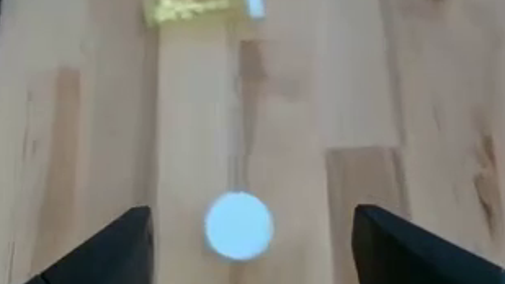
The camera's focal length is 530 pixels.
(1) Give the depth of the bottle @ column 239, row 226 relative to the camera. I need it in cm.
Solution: Somewhere near 21.0 cm.
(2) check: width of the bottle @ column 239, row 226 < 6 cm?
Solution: yes
